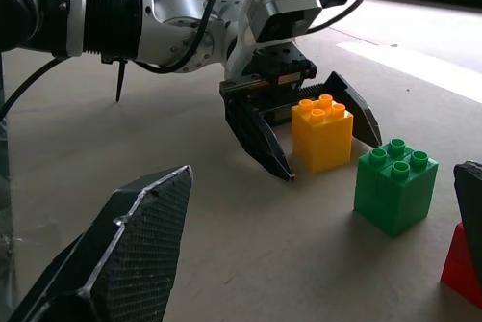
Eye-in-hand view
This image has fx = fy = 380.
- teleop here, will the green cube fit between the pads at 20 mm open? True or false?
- false
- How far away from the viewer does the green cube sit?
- 199 mm
